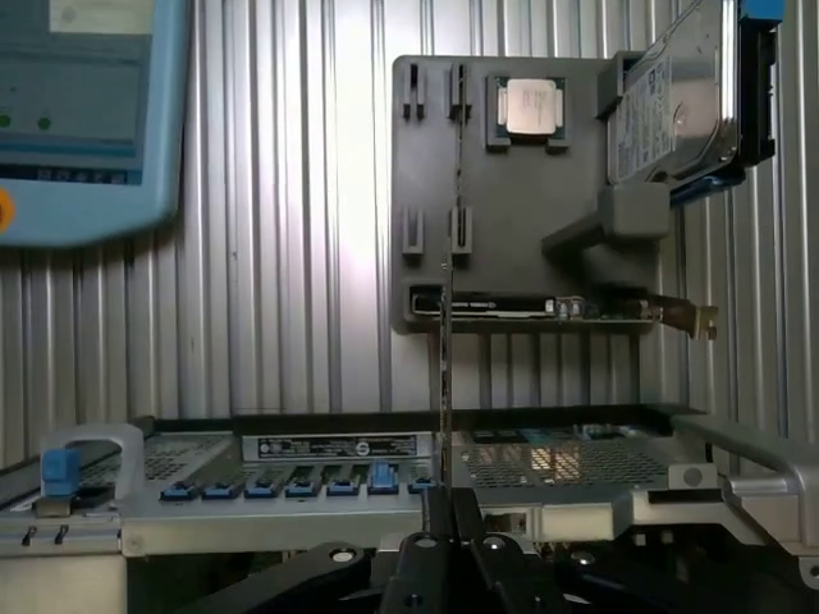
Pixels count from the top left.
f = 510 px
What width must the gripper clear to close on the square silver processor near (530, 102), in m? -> 0.049 m
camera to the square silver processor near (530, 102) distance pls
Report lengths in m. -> 0.380 m
